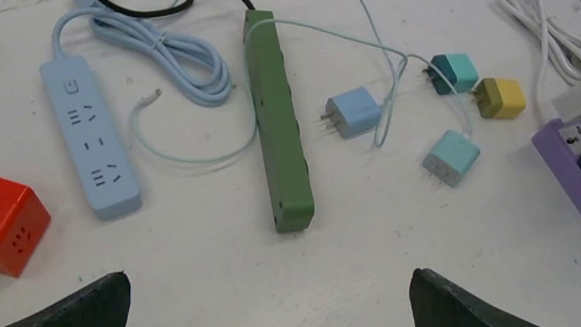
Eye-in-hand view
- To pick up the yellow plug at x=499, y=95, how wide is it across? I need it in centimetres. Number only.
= 5.3
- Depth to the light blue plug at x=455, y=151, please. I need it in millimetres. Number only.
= 485
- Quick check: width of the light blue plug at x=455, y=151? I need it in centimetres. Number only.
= 4.0
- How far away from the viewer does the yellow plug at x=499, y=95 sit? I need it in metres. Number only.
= 0.533
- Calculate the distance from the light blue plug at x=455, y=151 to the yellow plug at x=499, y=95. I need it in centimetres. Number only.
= 10.7
